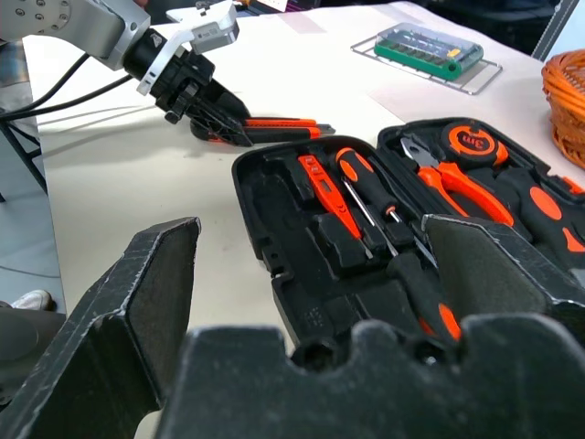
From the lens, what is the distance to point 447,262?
3.51 inches

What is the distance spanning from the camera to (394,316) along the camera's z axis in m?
0.223

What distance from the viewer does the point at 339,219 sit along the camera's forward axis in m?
0.281

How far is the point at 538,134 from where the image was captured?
17.15 inches

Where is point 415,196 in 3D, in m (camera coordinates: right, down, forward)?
(0.105, -0.017, 0.297)

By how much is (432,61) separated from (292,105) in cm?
23.5

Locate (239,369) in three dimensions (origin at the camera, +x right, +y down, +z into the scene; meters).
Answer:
(-0.006, 0.019, 0.045)

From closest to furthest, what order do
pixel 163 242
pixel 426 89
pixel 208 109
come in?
1. pixel 163 242
2. pixel 208 109
3. pixel 426 89

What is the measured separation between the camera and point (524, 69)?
1.929 feet

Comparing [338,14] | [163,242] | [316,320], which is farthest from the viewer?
[338,14]

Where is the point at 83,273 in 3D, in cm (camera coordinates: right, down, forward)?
(-14.4, 4.0, 25.1)

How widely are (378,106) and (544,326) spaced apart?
0.450m

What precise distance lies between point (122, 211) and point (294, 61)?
375 millimetres

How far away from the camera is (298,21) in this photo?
703 mm

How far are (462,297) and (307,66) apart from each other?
1.713ft

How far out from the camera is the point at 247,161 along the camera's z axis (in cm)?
31.6

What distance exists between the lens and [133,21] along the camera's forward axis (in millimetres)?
295

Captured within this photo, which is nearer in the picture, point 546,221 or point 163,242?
point 163,242

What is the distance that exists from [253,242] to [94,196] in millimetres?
153

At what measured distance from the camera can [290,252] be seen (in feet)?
0.855

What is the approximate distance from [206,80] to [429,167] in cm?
21.9

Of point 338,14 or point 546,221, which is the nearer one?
point 546,221

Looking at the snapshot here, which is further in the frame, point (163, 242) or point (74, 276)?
point (74, 276)
